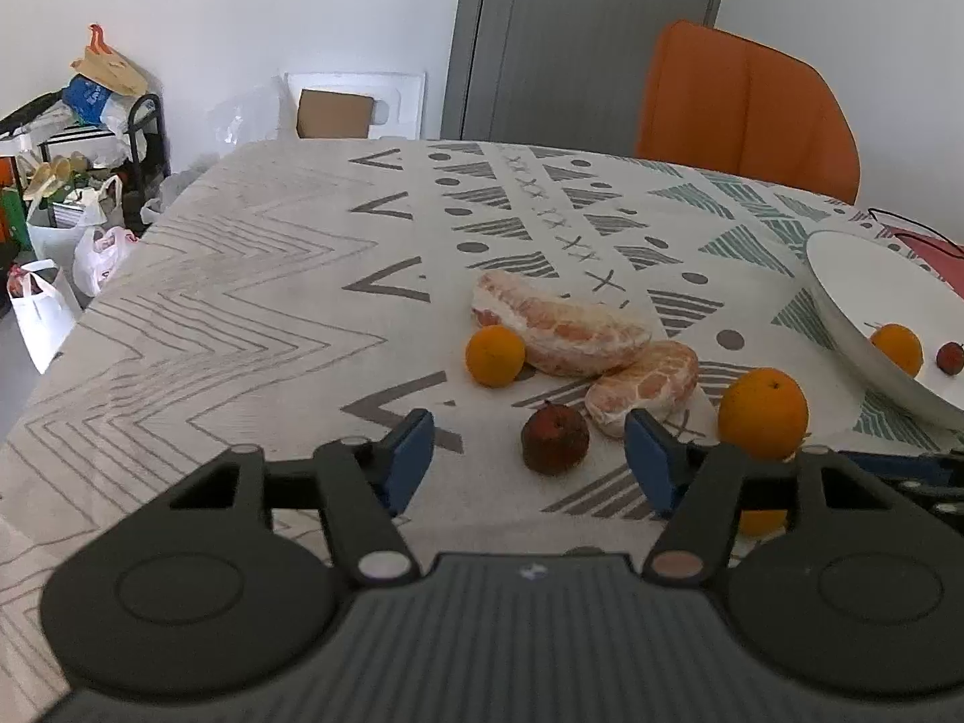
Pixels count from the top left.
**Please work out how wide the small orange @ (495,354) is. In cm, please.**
2.5 centimetres.

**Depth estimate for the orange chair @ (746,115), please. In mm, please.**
740 millimetres.

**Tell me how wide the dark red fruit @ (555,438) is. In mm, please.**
25 millimetres.

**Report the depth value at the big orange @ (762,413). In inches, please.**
7.1 inches.

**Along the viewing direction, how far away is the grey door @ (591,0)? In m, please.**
1.376 metres.

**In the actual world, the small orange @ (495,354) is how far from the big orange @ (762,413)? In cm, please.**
11.0 centimetres.

